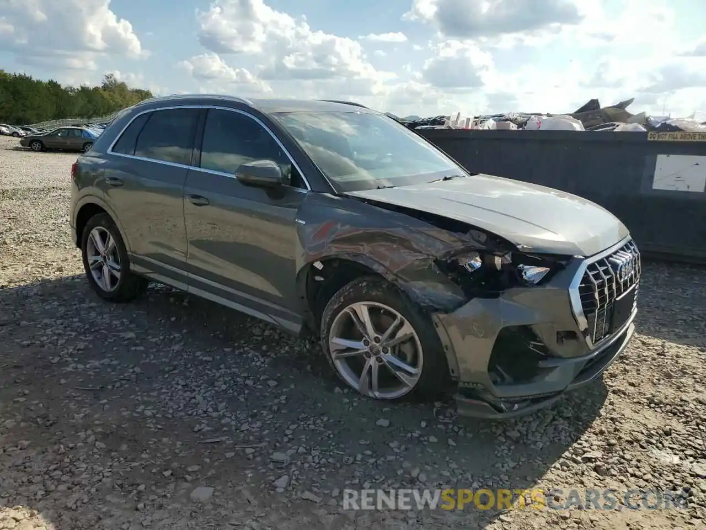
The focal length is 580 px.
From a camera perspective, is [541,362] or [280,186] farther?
[280,186]

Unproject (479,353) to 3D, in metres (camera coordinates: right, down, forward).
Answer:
(0.65, 0.45, 2.99)

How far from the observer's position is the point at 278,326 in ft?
12.9

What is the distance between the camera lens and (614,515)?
8.80 feet

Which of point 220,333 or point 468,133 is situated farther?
point 468,133

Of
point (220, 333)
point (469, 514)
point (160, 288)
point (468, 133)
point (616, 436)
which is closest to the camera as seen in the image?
point (469, 514)

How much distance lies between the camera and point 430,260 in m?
3.09

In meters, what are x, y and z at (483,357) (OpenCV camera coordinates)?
(0.67, 0.48, 2.99)

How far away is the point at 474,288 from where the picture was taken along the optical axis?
2.98m

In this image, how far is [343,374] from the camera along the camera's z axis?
364 cm

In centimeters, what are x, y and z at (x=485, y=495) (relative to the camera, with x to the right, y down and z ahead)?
(64, 112, 281)

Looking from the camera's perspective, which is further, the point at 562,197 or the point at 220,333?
the point at 220,333

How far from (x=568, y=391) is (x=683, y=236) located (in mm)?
4464

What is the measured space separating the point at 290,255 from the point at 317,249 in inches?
10.1

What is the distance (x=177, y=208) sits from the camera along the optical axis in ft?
14.5

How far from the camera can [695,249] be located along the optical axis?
6.54 metres

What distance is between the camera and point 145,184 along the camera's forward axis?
470cm

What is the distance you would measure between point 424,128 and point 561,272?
573 cm

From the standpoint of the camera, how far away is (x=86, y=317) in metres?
5.06

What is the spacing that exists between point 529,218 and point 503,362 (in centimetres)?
83

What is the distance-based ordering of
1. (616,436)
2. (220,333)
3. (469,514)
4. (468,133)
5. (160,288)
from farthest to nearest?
(468,133) > (160,288) > (220,333) > (616,436) > (469,514)

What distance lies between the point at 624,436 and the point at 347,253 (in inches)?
74.1

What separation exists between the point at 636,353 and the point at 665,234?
2.92 metres
